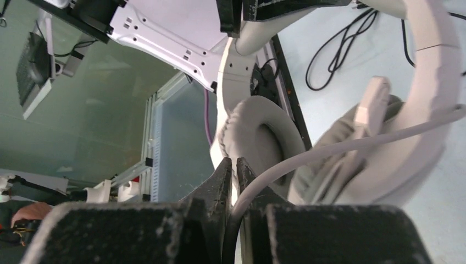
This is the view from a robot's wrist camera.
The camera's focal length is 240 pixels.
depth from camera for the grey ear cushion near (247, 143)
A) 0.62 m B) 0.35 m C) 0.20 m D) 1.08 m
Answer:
C
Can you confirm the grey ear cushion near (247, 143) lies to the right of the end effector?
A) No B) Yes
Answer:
B
